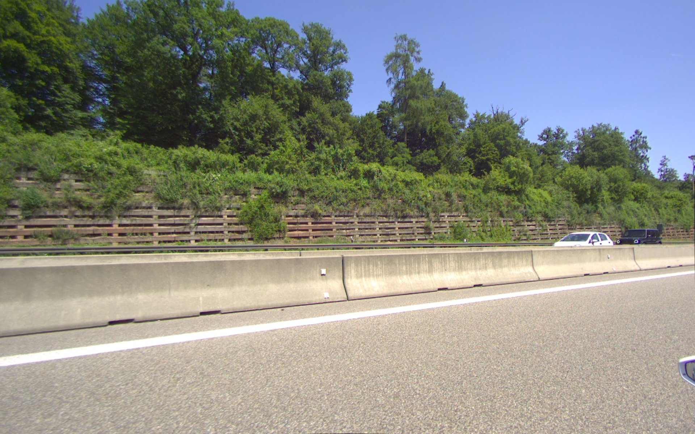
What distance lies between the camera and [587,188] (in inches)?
2251

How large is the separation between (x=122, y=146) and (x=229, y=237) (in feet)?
32.6

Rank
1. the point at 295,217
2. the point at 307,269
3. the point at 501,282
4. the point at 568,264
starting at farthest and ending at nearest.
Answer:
1. the point at 295,217
2. the point at 568,264
3. the point at 501,282
4. the point at 307,269

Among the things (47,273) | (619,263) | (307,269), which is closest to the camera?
(47,273)

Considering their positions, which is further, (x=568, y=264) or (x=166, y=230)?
(x=166, y=230)

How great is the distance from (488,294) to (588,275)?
16.5 feet

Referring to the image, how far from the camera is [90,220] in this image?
2359 centimetres

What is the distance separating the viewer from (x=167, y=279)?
534 centimetres

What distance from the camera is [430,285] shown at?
7.83m

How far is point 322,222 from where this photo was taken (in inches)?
1263

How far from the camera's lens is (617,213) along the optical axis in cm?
6010

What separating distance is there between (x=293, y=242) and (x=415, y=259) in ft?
62.7

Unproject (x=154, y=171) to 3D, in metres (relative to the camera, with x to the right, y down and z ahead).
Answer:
(-14.34, -3.37, 26.18)

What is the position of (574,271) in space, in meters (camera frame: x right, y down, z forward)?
(6.76, 1.50, 10.74)

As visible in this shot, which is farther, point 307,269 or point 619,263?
point 619,263

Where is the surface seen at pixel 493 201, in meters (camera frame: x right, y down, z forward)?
(17.97, -2.12, 44.79)

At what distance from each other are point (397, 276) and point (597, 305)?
3.66 meters

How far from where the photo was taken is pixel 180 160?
28.0 meters

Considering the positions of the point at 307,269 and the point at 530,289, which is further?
the point at 530,289

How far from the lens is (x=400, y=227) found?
36401 millimetres

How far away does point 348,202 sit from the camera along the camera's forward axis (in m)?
33.8

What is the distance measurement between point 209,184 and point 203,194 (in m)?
0.84

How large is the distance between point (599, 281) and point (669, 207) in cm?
8693
